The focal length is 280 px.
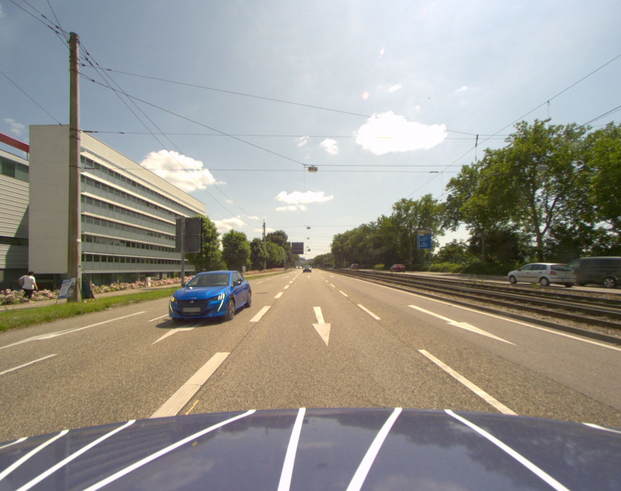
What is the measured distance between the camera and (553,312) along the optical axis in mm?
9771

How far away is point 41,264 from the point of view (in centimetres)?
4582

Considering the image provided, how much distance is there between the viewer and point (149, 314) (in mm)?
10415

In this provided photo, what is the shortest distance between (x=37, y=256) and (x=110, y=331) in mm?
55088

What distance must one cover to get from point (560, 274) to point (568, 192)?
20452 mm

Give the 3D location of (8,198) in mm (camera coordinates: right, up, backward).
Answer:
(-56061, 8684, -51980)

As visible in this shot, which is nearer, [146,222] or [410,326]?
[410,326]

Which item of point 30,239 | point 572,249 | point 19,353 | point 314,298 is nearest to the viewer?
point 19,353

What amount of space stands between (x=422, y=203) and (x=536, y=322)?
202ft

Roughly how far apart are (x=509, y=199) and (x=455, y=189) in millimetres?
15840

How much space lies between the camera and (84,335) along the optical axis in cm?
729

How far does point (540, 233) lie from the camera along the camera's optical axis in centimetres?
3206

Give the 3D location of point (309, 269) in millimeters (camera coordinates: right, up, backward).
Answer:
(-269, -5373, -60954)

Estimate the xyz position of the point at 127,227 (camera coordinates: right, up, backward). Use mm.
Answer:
(-39124, 3593, -59766)

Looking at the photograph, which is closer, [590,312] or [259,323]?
[259,323]

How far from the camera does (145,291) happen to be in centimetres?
1912

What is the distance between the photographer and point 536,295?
1435cm

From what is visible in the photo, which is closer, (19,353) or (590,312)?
(19,353)

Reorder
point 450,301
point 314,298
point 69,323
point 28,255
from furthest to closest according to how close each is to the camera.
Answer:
1. point 28,255
2. point 314,298
3. point 450,301
4. point 69,323

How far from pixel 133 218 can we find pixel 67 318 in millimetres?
61923

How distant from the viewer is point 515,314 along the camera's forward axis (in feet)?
29.7

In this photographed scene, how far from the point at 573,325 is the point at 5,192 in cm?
7755

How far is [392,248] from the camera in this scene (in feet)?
260
